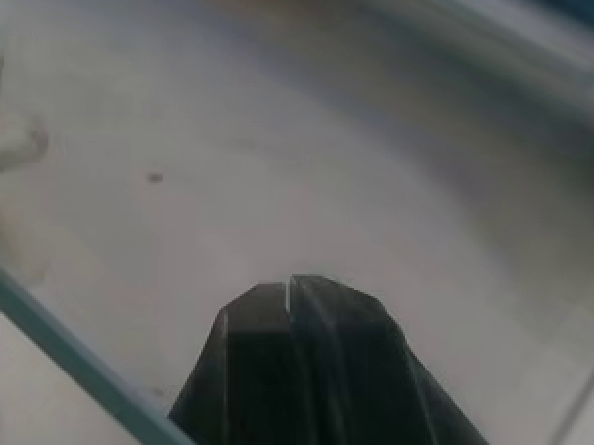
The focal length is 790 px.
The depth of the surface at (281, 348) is 7.1 cm.
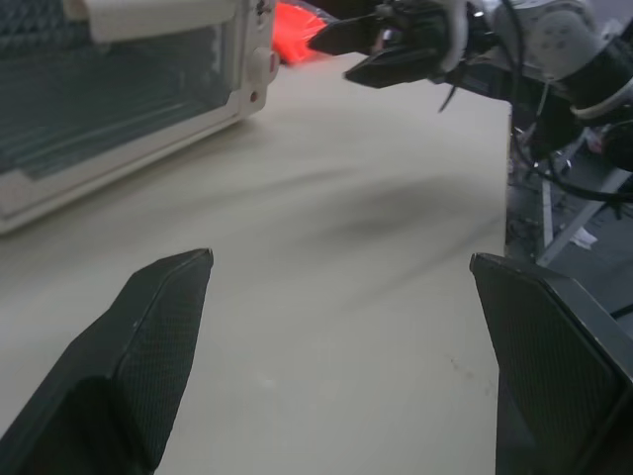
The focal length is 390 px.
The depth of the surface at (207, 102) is 39.1 cm.
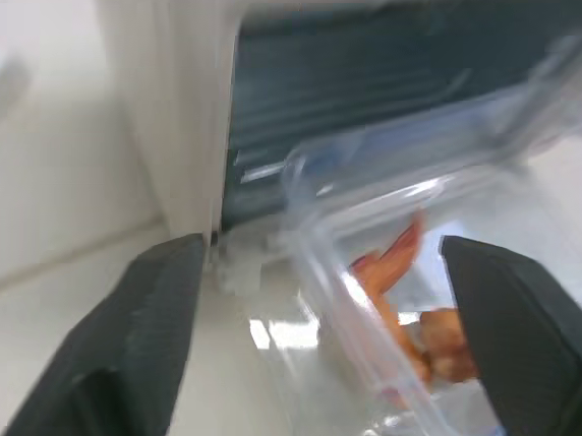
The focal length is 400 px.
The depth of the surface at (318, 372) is 22.0 cm.
